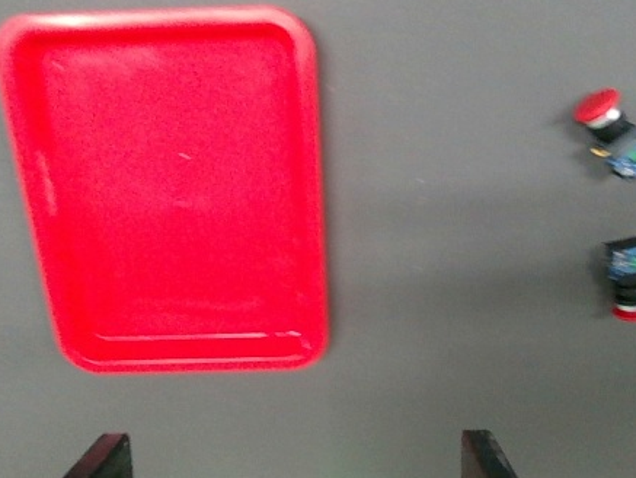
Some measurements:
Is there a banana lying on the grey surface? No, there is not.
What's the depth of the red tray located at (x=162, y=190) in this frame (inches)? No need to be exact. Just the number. 21
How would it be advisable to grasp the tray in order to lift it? Grip it by its raised rim.
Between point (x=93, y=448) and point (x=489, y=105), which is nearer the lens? point (x=93, y=448)
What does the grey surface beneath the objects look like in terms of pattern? The grey surface is mostly plain, with soft, darker shadowed areas.
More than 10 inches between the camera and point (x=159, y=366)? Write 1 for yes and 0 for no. 1
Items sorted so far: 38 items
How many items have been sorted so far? 38 items
